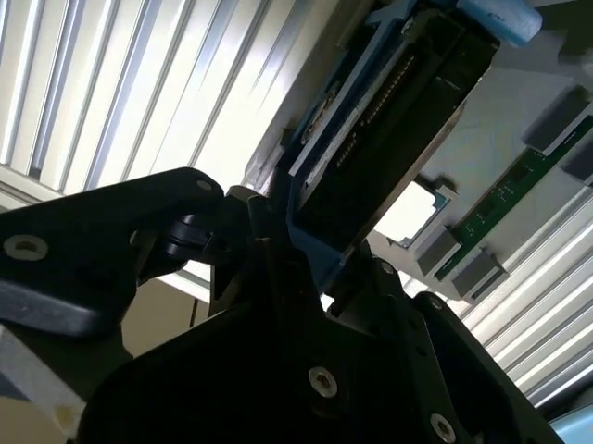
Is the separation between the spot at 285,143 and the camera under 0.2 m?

No

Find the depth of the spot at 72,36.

0.230 m

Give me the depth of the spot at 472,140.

0.239 m

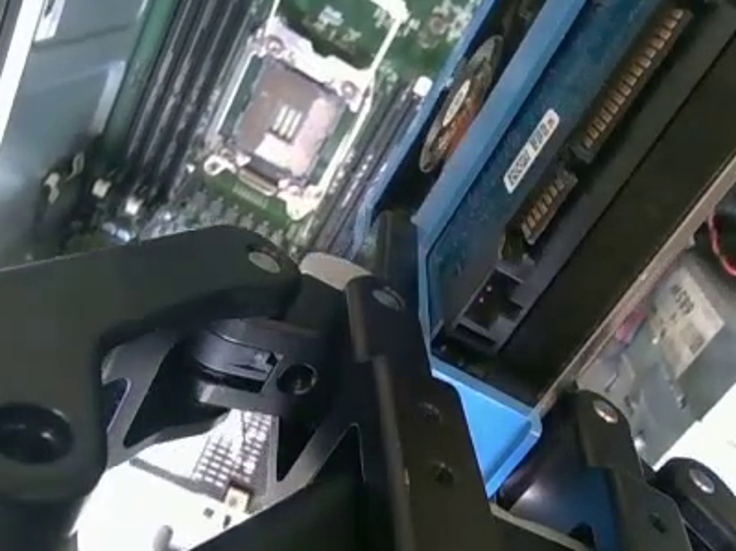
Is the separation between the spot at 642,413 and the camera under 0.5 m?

Yes

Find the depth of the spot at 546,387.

0.123 m

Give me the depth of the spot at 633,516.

0.088 m

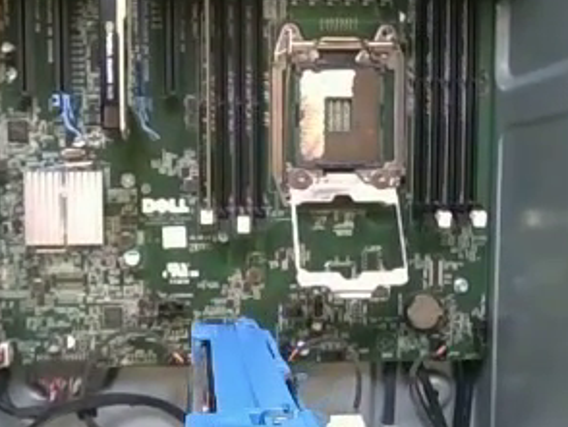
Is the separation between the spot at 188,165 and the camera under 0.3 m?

No

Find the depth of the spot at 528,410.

0.417 m

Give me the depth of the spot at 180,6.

0.429 m

